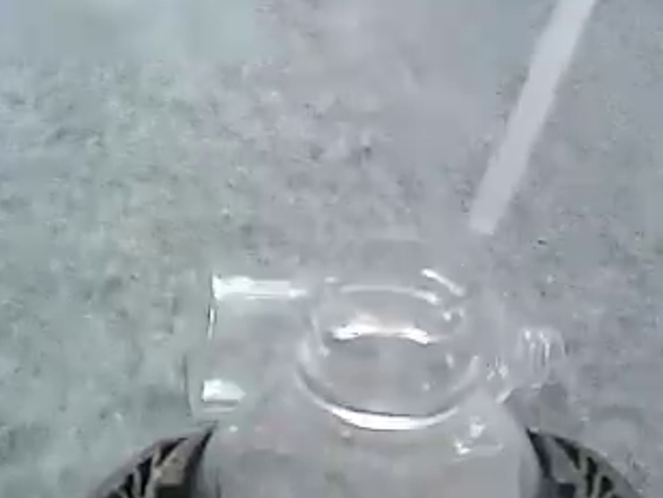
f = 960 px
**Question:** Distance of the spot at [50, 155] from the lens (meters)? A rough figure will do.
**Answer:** Somewhere near 0.32 m.

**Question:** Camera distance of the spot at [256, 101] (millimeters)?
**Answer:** About 355 mm from the camera.

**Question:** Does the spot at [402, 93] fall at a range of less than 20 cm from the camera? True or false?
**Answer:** false

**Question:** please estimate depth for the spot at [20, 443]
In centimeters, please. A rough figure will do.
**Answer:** Depth: 26 cm.

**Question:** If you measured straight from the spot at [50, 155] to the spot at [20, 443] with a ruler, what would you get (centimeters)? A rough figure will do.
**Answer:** I'd say 10 cm.

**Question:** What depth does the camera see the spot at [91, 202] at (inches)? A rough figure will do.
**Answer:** Depth: 12 in.

